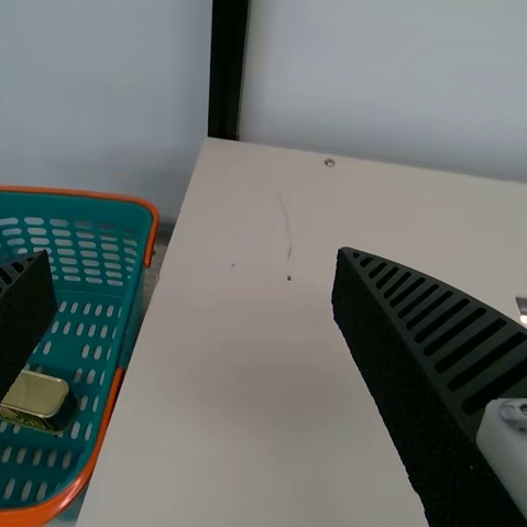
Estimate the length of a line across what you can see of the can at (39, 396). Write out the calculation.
True size ≈ 6.8 cm
Endpoints: (30, 428), (47, 375)
Size in pixels = √((47 - 30)² + (428 - 375)²) = 56 px
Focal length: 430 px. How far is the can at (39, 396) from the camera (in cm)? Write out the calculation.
Distance from the camera = focal length · true size / size in pixels = 430 · 6.8 / 56 = 52.2 cm
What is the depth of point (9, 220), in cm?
59.8
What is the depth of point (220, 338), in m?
0.38
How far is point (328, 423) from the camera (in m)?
0.34
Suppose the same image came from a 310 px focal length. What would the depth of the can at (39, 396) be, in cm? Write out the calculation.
Distance from the camera = focal length · true size / size in pixels = 310 · 6.8 / 56 = 37.6 cm
